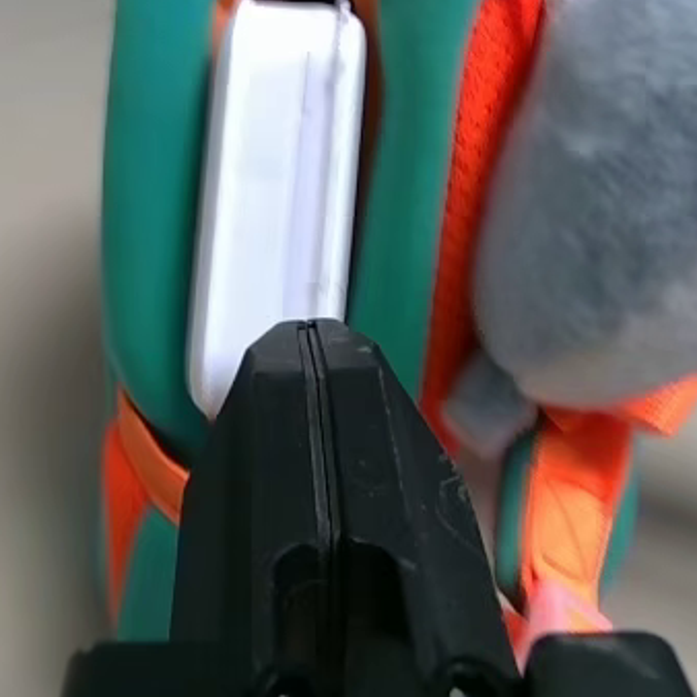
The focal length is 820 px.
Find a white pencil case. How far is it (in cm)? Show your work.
Position in the image: (283, 192)
Edges: (200, 201), (354, 215)
Size in pixels = √((354 - 200)² + (215 - 201)²) = 155 px
Real size ≈ 3.0 cm
Depth = focal length · real size / size in pixels = 820 · 3.0 / 155 = 15.9 cm
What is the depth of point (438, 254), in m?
0.17
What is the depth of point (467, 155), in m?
0.16
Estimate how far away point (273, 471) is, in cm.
8.8
